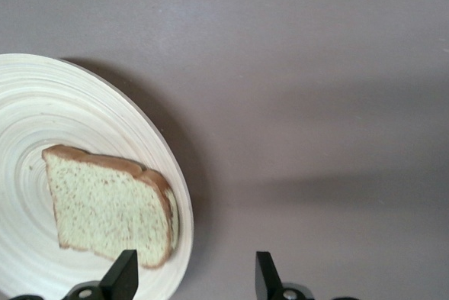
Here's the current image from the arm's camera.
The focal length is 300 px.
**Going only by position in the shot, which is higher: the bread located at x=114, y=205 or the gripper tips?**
The bread located at x=114, y=205

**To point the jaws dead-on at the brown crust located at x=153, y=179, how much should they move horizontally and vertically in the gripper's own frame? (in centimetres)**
4.4 centimetres to the left, 2.9 centimetres up

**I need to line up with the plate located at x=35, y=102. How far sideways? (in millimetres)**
162 millimetres to the left

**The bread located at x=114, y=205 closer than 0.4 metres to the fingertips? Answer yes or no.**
Yes

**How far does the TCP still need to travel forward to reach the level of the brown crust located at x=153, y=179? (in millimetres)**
~98 millimetres

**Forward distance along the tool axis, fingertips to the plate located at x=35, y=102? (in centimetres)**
~13.0 centimetres

